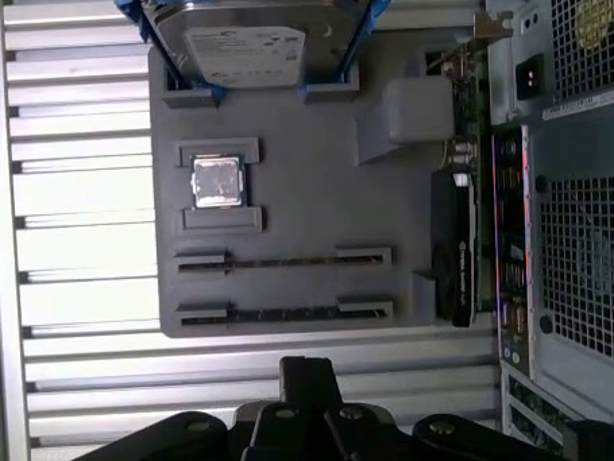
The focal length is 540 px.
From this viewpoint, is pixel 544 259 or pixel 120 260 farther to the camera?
pixel 120 260

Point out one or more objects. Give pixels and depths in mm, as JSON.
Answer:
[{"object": "dark expansion card", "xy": [460, 246], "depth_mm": 308}, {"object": "small square processor chip", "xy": [216, 181], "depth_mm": 353}]

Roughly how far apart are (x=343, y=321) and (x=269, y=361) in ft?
0.202

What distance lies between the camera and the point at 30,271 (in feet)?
1.206

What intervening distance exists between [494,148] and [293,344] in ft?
0.639

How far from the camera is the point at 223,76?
0.323 m

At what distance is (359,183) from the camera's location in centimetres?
37.3

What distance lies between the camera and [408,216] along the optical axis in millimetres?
376

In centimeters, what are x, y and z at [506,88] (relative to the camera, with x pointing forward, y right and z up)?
(37.1, 13.7, 9.8)

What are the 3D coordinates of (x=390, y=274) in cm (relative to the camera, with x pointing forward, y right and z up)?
(37.7, 5.8, -3.0)

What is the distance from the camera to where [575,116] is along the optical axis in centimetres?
27.9

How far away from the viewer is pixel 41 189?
0.364 m

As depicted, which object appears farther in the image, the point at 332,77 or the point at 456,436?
the point at 332,77

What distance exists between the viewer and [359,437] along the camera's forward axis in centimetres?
10.5

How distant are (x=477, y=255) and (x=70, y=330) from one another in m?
0.277

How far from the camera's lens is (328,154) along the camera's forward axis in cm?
37.0

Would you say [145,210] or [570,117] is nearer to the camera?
[570,117]

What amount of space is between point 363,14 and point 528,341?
22.3 cm
